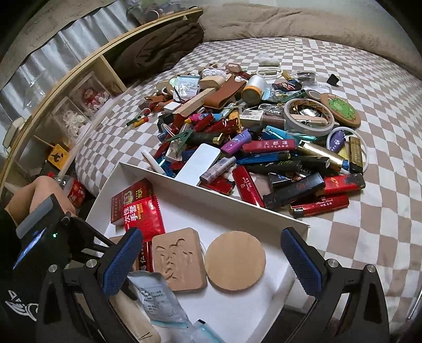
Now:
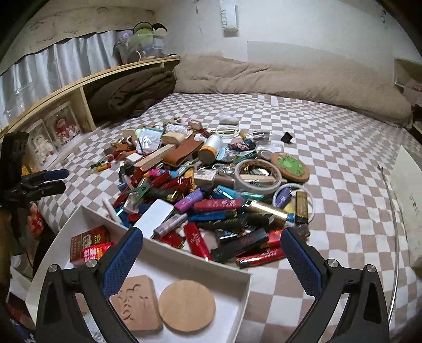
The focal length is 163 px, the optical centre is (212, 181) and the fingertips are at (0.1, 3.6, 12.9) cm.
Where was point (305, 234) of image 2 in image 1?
[361, 185]
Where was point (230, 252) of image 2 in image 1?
[284, 198]
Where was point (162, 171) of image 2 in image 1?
[204, 115]
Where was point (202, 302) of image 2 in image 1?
[252, 256]
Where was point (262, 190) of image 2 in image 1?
[315, 130]
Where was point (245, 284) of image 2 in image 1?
[301, 235]
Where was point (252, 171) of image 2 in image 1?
[302, 111]
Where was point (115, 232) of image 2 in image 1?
[158, 183]
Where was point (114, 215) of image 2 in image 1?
[156, 166]
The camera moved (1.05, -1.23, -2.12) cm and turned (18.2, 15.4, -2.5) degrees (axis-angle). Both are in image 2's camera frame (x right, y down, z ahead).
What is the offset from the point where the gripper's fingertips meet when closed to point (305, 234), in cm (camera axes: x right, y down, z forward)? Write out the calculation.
Same point in image 1: (361, 185)
Lens distortion: too large to triangulate
Estimated depth ≈ 20.1 cm
Right of the camera ≈ 13.6 cm
Down from the camera ≈ 7.6 cm
From the fingertips = (right, down, depth) - fingertips = (13.6, 7.6, 20.1) - (0.1, 3.6, 12.9) = (13.5, 4.0, 7.2) cm
Between the fingers? no
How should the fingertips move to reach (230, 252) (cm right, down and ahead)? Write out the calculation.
Same point in image 1: (284, 198)
Lens distortion: small
Corrected for the turn = (284, 198) rotated by (-18.2, -15.4, 2.5) degrees = (238, 253)
Parallax in x = 238 - 230 = 8 px, too small to triangulate
Estimated depth ≈ 20.3 cm
Right of the camera ≈ 2.3 cm
Down from the camera ≈ 9.4 cm
From the fingertips = (right, down, depth) - fingertips = (2.3, 9.4, 20.3) - (0.1, 3.6, 12.9) = (2.2, 5.8, 7.4) cm
Between the fingers? no
